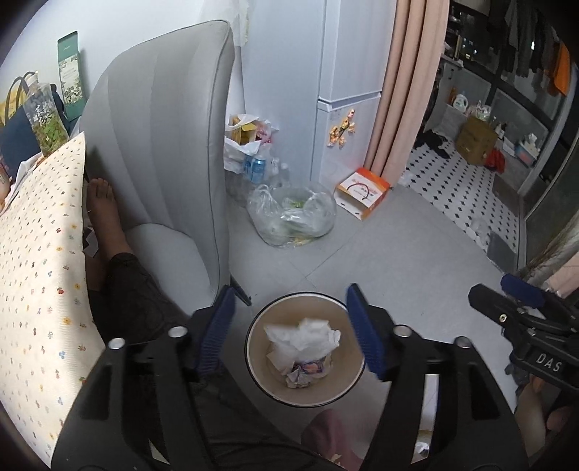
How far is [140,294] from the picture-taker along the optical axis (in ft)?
1.050

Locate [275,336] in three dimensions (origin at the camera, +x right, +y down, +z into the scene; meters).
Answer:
(-0.037, 0.288, 0.569)

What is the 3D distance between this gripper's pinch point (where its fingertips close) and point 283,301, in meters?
0.334

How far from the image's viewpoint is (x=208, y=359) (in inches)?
2.77

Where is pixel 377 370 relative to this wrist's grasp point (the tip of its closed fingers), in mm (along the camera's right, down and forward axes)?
(31, 14, -67)

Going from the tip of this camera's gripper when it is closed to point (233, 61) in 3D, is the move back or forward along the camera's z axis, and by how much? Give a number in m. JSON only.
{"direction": "forward", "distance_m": 0.105}

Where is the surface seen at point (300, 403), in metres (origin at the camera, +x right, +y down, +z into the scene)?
(0.020, 0.320, 0.327)

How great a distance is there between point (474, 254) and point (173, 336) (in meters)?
1.500

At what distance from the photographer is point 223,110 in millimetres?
239

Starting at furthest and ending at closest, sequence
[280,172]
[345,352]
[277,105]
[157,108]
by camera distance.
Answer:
[280,172] → [277,105] → [345,352] → [157,108]

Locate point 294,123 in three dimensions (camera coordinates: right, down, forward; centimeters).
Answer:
(2.3, -45.4, 85.8)

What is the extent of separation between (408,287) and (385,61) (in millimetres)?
1052

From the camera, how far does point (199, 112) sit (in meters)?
0.223

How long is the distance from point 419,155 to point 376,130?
0.848 m

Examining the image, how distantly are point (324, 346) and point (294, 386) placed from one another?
14.5cm

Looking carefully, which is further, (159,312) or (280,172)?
(280,172)

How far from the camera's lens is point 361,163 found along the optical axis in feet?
3.925

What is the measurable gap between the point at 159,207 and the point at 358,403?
0.904 meters

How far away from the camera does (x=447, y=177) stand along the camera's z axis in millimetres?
1436

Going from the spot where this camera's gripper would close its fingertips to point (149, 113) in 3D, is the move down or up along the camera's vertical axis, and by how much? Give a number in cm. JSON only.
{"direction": "up", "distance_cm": 27.1}

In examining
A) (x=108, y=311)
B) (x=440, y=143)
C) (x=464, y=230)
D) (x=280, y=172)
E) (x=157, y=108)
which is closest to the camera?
(x=108, y=311)

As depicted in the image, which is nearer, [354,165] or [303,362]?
[303,362]

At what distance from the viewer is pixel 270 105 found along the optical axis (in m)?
0.888

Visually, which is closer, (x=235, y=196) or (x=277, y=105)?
(x=277, y=105)

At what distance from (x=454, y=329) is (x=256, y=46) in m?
1.540

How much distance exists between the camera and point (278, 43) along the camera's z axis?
617 mm

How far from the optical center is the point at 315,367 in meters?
0.535
